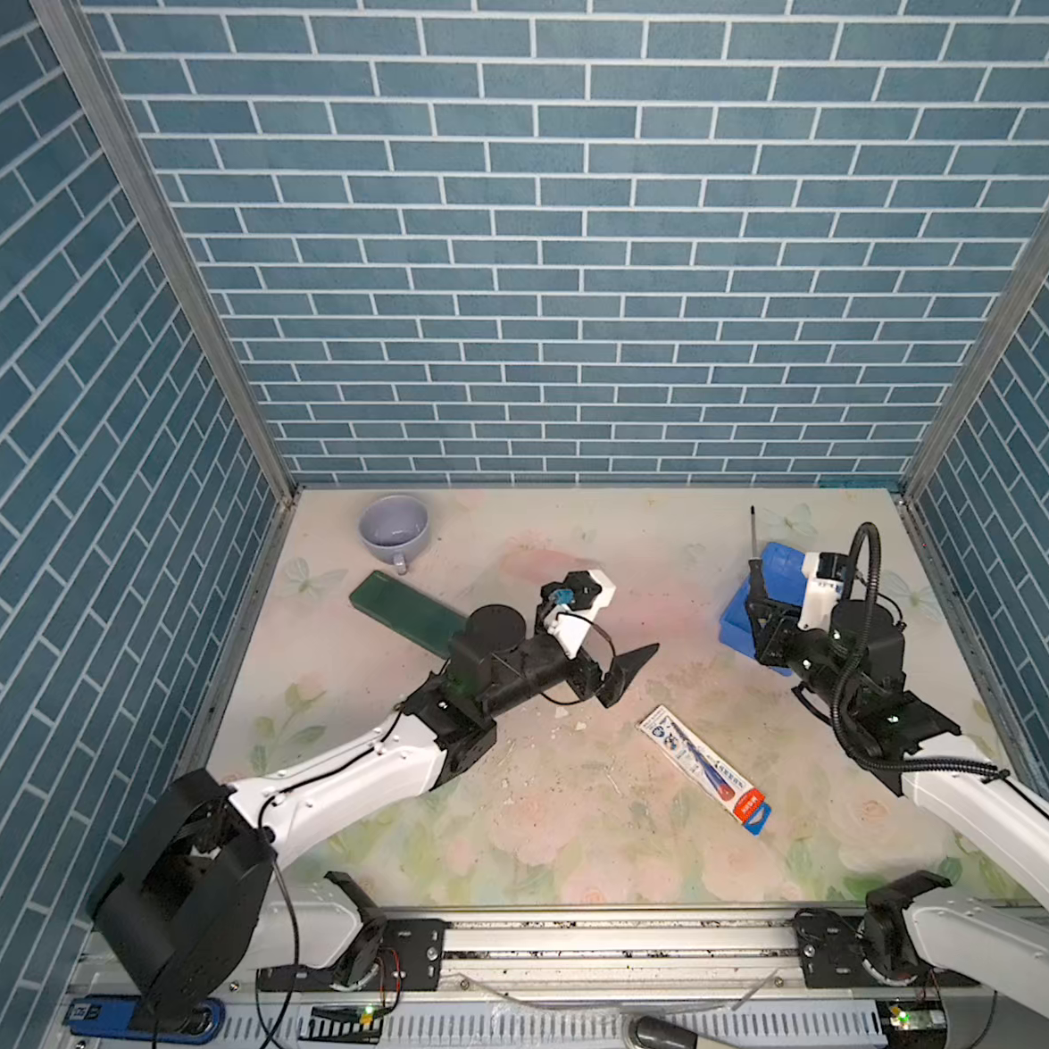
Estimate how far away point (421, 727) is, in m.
0.598
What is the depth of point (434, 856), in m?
0.828
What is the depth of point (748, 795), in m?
0.863
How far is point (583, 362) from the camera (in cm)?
106.3
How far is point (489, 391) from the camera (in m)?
1.103
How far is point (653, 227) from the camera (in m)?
0.894
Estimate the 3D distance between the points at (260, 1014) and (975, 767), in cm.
76.1
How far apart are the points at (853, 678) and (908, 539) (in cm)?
66.4
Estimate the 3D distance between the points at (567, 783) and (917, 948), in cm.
42.8
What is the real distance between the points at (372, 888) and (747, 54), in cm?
107.1
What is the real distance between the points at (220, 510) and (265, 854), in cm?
77.2
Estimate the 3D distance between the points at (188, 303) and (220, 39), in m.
0.346
